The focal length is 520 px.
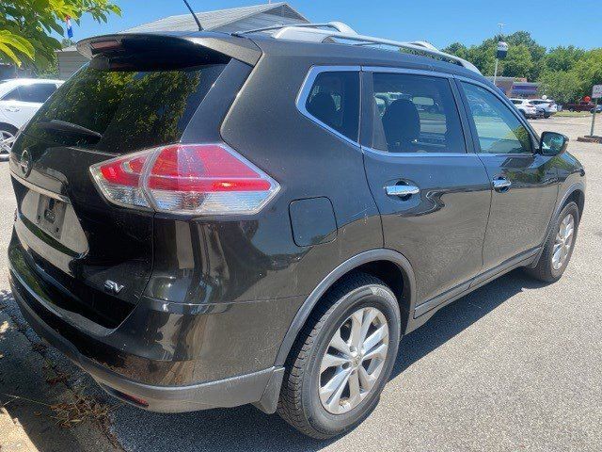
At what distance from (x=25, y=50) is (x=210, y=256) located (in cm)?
129

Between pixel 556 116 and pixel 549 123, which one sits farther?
pixel 556 116

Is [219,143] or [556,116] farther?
[556,116]

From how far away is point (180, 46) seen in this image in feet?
6.95

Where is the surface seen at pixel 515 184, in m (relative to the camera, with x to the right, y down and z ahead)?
(1.50, -0.29, 3.62)

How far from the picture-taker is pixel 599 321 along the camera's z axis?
13.2ft

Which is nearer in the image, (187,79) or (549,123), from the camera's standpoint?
(187,79)

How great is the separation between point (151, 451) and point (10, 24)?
2156 millimetres

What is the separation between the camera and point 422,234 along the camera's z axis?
277 cm

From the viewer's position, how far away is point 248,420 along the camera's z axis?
2.71m

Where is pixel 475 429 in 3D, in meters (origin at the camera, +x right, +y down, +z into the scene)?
(0.91, 1.06, 2.70)

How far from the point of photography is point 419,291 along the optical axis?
9.56ft

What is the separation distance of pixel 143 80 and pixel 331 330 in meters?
1.36

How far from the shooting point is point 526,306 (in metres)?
4.29

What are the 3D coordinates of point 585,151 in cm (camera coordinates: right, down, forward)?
(945, -248, 1727)

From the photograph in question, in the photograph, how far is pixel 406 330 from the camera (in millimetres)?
2941

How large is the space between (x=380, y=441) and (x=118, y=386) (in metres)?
1.34

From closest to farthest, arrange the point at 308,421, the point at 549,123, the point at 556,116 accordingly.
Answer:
the point at 308,421
the point at 549,123
the point at 556,116

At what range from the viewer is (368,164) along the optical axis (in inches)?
96.3

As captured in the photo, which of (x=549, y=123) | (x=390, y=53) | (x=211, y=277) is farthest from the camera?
(x=549, y=123)

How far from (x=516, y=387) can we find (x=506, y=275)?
2107 millimetres

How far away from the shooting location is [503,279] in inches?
193

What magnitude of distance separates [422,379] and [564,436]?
0.80 metres
